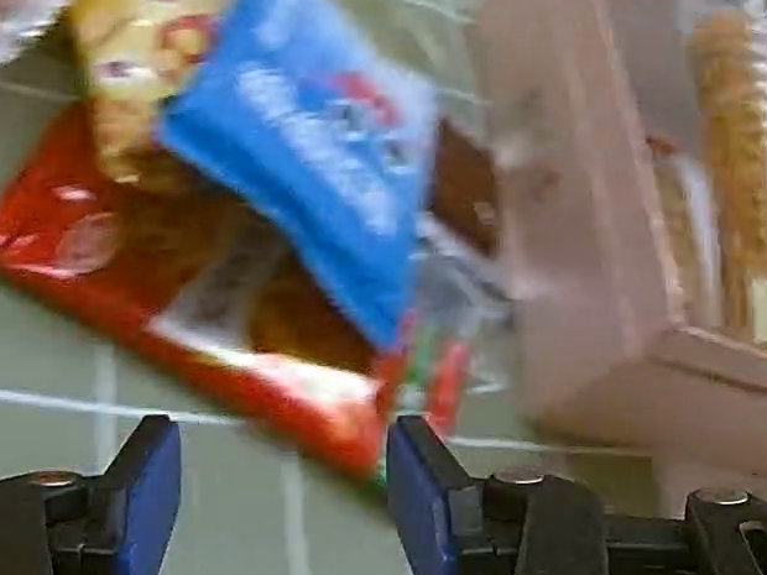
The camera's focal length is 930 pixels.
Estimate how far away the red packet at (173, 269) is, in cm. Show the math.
Physical size ≈ 14.1 cm
Endpoints: (6, 186), (454, 410)
Size in pixels = √((454 - 6)² + (410 - 186)²) = 501 px
Depth = focal length · physical size / size in pixels = 930 · 14.1 / 501 = 26.2 cm
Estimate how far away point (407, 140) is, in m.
0.285
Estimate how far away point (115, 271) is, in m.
0.233
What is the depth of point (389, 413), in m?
0.248
